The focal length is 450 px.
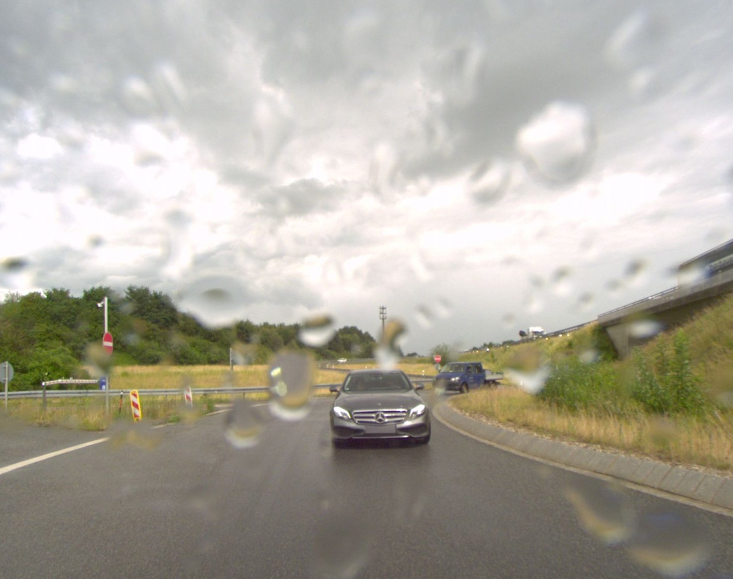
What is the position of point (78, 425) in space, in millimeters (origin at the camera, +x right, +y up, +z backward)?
(-8330, -3858, -12015)

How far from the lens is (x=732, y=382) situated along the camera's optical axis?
1086cm

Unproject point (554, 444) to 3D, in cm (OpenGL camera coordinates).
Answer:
(317, -264, -760)

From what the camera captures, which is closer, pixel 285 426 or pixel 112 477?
pixel 112 477

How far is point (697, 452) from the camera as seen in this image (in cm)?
633

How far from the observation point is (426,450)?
330 inches

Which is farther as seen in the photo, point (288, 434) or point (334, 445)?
point (288, 434)

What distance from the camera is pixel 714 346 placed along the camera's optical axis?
13891 millimetres

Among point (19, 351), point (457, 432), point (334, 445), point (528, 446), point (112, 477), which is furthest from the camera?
point (19, 351)

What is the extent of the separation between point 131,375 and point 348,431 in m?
49.5

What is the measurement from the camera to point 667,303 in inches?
1536

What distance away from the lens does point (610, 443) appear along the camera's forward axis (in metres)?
7.59

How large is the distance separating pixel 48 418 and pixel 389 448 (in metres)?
12.5

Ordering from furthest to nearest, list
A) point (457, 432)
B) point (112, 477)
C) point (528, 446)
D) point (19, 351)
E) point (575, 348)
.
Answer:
point (575, 348), point (19, 351), point (457, 432), point (528, 446), point (112, 477)

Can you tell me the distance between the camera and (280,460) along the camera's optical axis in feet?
24.6

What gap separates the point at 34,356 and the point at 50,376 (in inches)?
102

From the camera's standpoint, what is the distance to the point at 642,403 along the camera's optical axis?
10.2 meters

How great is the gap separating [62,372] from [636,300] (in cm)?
5842

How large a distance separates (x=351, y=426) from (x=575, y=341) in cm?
5200

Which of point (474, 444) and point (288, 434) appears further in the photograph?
point (288, 434)

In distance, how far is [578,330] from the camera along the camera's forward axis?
60659mm

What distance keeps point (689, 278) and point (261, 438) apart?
140 ft

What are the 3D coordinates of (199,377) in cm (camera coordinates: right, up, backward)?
(-2074, -1074, -5345)
